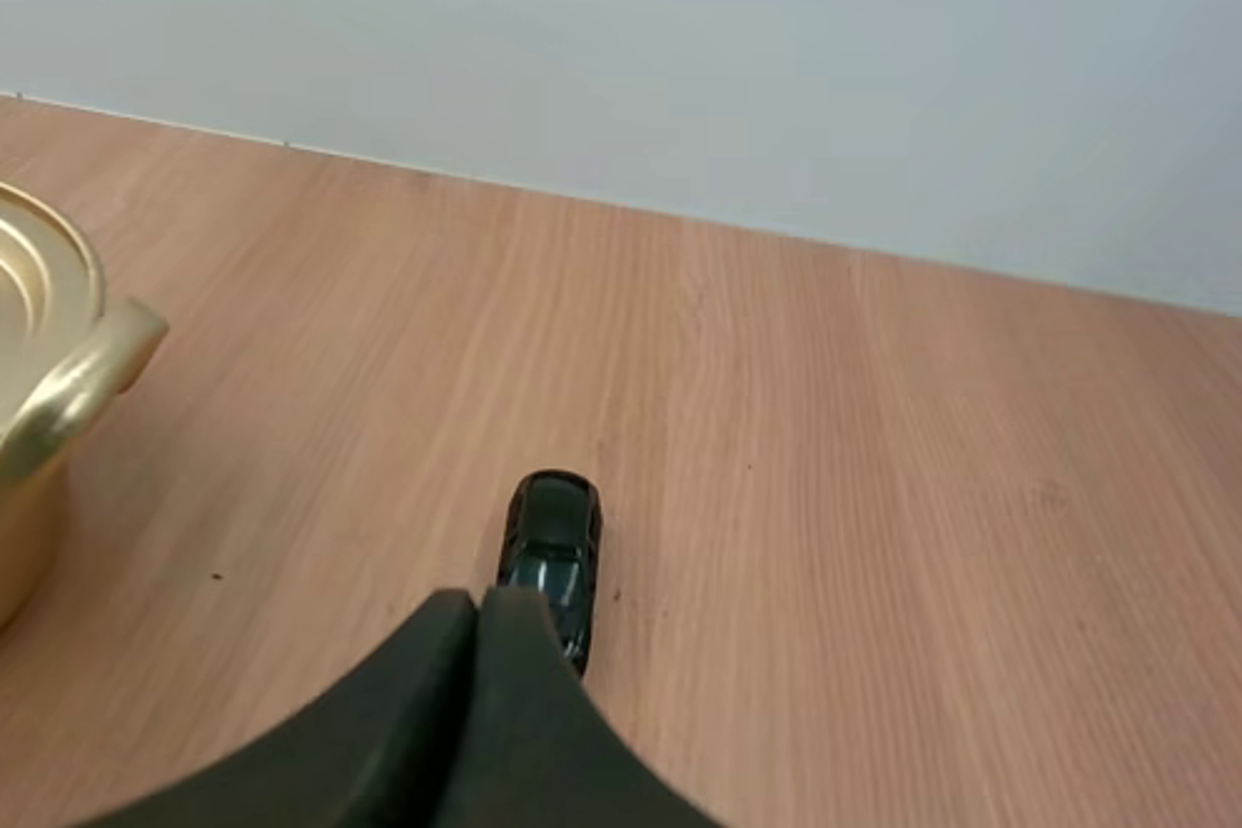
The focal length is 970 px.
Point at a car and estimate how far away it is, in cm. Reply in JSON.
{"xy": [552, 519], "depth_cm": 27.5}
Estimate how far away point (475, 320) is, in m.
0.387
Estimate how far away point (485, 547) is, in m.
0.292
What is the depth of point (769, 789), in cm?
24.1
